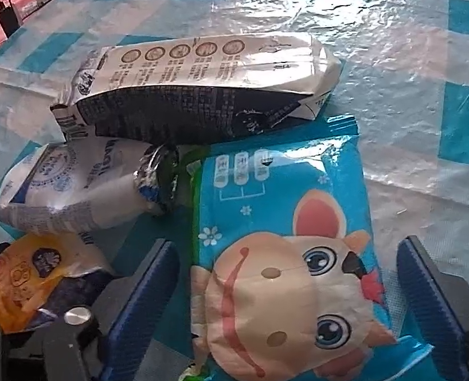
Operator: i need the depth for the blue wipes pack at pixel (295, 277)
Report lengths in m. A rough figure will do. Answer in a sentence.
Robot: The blue wipes pack at pixel (295, 277) sits 0.09 meters from the camera.
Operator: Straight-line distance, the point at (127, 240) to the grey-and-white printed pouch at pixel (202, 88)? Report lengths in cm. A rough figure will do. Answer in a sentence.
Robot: A string stretched from the point at (127, 240) to the grey-and-white printed pouch at pixel (202, 88) would measure 7 centimeters.
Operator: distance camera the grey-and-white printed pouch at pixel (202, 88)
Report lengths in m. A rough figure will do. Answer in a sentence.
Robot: The depth of the grey-and-white printed pouch at pixel (202, 88) is 0.14 meters.
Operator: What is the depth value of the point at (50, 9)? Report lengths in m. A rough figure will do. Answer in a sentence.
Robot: In camera coordinates, the point at (50, 9) has a depth of 0.33 meters.
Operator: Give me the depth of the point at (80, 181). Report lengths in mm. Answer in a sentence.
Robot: The point at (80, 181) has a depth from the camera of 142 millimeters.
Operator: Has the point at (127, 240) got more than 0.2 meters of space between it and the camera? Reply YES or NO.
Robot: NO.
